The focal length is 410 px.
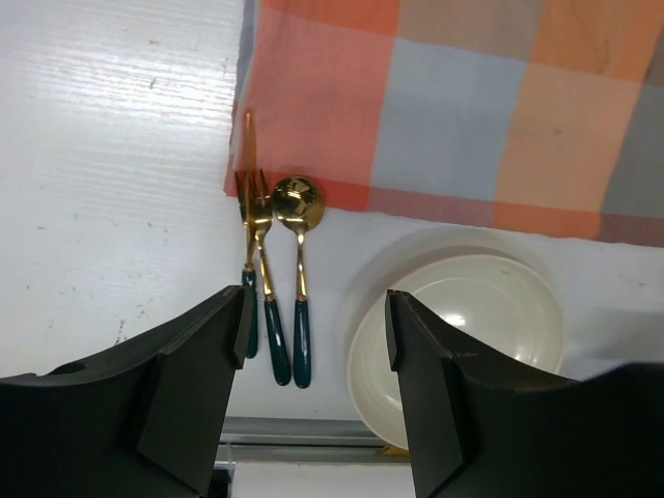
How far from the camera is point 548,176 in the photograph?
1.077 ft

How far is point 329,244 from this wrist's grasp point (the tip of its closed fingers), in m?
0.180

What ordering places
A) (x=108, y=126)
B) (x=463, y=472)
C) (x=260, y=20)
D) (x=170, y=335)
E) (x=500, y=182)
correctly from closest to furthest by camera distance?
(x=463, y=472), (x=170, y=335), (x=260, y=20), (x=108, y=126), (x=500, y=182)

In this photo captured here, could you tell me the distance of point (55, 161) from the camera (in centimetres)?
28.0

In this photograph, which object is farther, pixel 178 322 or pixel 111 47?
pixel 111 47

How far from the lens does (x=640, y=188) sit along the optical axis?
34.4 centimetres

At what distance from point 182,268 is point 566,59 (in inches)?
13.02

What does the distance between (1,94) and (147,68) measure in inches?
3.73

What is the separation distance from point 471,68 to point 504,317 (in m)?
0.215

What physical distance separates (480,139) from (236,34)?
0.192 metres

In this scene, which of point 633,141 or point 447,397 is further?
point 633,141

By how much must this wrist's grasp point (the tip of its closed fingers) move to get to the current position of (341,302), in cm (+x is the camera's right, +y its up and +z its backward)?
(1.4, -2.5, -19.7)

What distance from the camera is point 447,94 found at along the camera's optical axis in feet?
0.974

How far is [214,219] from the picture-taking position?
309mm

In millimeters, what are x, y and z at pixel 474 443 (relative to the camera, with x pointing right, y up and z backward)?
(22, -30, -63)

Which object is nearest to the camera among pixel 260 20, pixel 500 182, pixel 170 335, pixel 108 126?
pixel 170 335

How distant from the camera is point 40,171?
0.281m

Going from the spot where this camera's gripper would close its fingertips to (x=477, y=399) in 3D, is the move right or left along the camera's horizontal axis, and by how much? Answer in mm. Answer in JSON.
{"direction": "right", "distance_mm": 28}

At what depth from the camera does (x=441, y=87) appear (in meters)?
0.295

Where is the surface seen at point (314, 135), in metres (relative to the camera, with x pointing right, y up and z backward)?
(-0.012, 0.085, -0.294)

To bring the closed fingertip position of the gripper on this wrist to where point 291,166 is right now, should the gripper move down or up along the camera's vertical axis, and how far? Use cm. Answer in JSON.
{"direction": "up", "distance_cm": 8.0}

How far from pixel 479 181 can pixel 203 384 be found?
0.278 meters

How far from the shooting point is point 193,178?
0.974 ft

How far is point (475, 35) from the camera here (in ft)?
0.935

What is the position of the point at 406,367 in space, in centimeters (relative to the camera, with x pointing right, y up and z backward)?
(2.2, -3.4, -11.9)

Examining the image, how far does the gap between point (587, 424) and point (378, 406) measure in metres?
0.356
